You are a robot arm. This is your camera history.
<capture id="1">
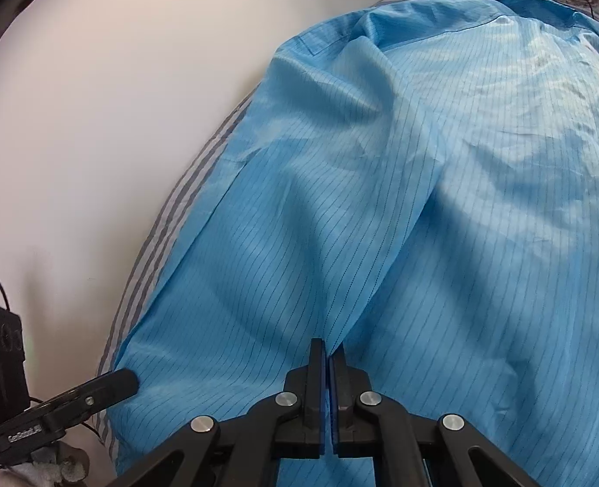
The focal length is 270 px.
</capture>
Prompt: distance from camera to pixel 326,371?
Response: around 89 mm

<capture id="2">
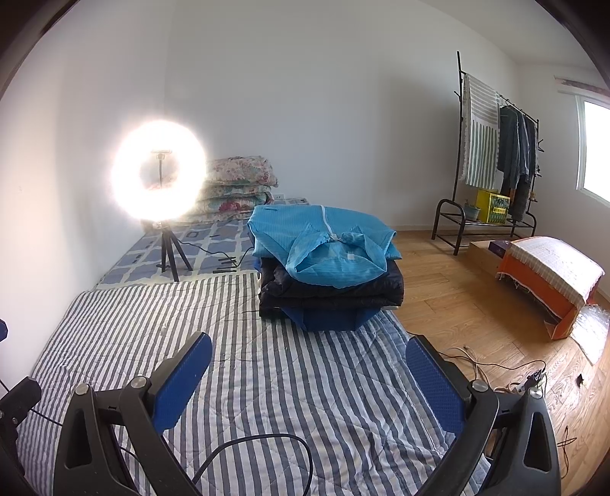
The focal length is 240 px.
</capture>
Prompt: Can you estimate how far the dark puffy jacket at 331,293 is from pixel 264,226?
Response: around 252 mm

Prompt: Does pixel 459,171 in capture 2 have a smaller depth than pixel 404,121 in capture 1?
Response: no

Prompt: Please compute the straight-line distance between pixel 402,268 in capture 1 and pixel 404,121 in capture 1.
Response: around 89 mm

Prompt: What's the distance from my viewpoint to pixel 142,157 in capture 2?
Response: around 565 mm

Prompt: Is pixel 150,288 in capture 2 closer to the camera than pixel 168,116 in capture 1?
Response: no

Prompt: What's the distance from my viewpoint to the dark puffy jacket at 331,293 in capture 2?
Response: around 463 mm

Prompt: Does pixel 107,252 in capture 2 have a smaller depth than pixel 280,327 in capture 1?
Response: no

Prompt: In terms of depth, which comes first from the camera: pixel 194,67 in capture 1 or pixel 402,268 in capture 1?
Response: pixel 402,268 in capture 1

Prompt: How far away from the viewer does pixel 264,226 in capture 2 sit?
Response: around 588 mm

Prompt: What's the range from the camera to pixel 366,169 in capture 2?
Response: around 1725 mm

